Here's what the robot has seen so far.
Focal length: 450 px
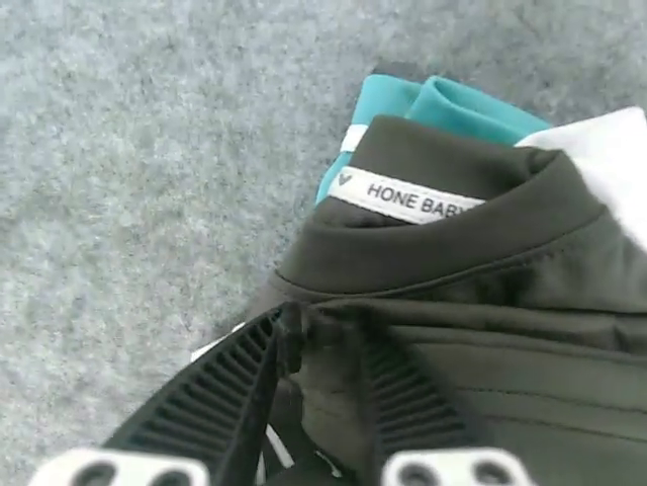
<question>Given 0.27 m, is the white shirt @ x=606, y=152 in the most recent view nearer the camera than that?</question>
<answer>Yes.</answer>
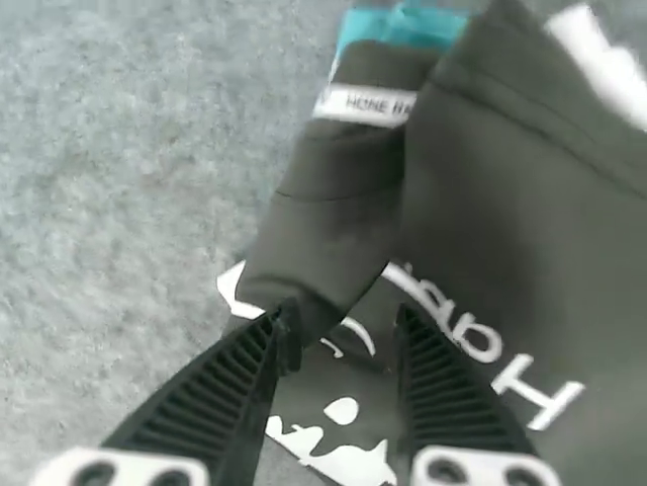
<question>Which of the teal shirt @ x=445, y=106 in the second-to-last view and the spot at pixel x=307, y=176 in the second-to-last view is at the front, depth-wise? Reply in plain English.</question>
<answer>The teal shirt @ x=445, y=106 in the second-to-last view is closer to the camera.</answer>
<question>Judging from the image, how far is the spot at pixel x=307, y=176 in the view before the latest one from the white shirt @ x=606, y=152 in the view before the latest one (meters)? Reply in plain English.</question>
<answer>My estimate is 0.098 m.</answer>
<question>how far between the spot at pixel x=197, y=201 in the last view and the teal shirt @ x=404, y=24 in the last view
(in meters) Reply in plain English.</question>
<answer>Best guess: 0.109 m.</answer>
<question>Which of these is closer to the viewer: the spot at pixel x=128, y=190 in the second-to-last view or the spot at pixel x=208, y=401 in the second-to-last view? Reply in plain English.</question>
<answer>The spot at pixel x=208, y=401 in the second-to-last view sits closer.</answer>
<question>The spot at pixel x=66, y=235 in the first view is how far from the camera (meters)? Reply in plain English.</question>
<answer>Approximately 0.171 m.</answer>
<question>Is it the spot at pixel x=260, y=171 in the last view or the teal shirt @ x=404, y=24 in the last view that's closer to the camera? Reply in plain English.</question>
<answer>The teal shirt @ x=404, y=24 in the last view sits closer.</answer>
